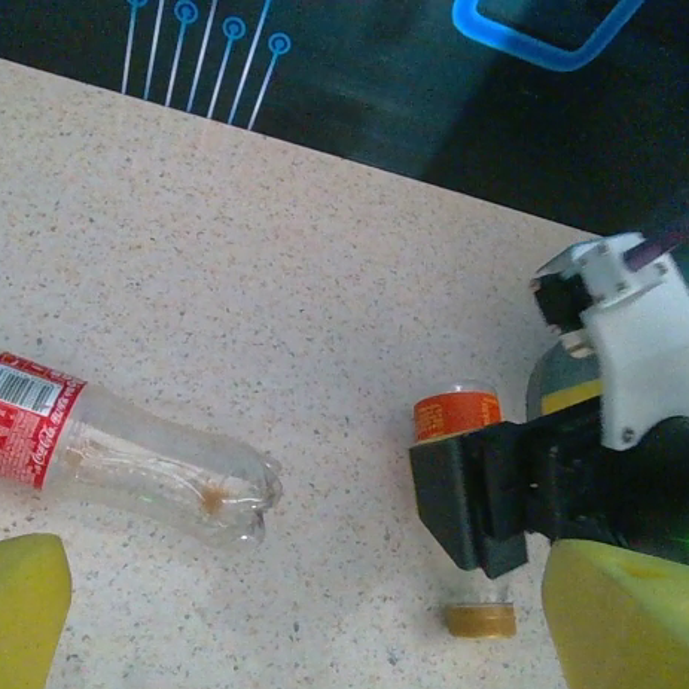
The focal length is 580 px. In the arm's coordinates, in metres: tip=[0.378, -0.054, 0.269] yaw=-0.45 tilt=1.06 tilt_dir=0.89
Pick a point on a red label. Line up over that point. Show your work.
Red label: at (20, 405)
Where the gripper would land: (120, 658)
Offset right in the image ≈ -0.072 m
Offset up in the image ≈ 0.103 m
Image right, in the arm's axes = (cos(yaw), sin(yaw)) = (cos(-0.45), sin(-0.45)) = (0.900, -0.435)
Image up, in the arm's axes = (-sin(yaw), cos(yaw)) = (0.435, 0.900)
Move = offset right × image right + offset up × image up = -0.072 × (0.900, -0.435) + 0.103 × (0.435, 0.900) = (-0.020, 0.124) m
New position = tip + move = (0.378, -0.054) + (-0.020, 0.124) = (0.358, 0.070) m
Distance to move = √((-0.020)² + 0.124²) = 0.126 m
Lined up to begin with (within 0.02 m)? 0.126 ≥ 0.02, so no
